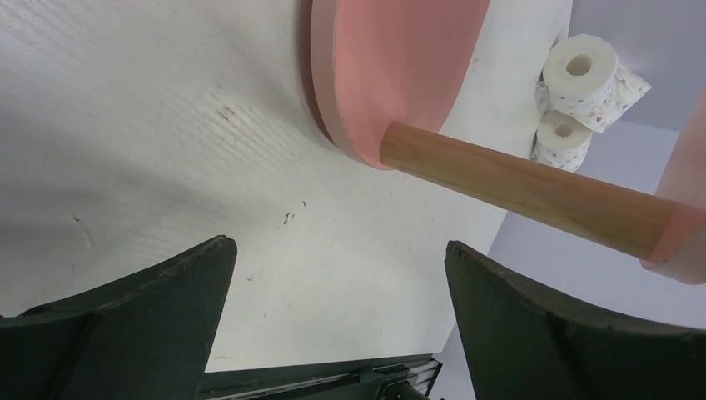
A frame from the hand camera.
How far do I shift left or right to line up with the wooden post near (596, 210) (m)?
right by 0.121
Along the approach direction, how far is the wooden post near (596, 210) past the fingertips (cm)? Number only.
2.5
